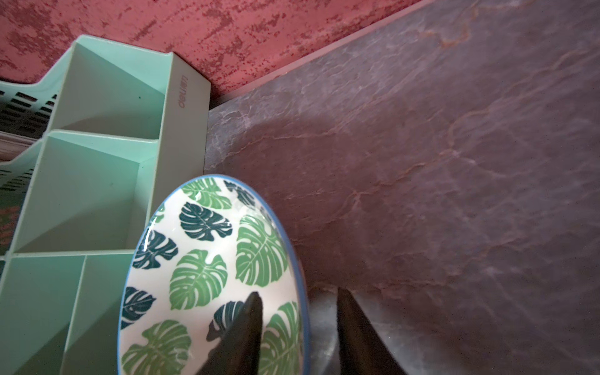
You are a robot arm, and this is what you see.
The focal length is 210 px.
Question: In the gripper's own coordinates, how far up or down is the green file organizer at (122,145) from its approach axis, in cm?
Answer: up 3.7cm

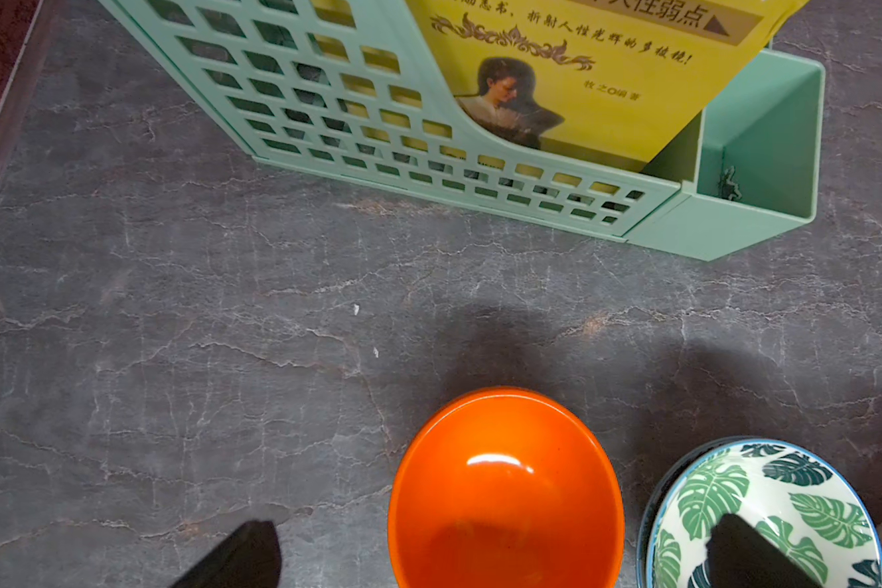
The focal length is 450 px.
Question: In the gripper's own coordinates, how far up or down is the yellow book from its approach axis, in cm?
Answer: up 9.9cm

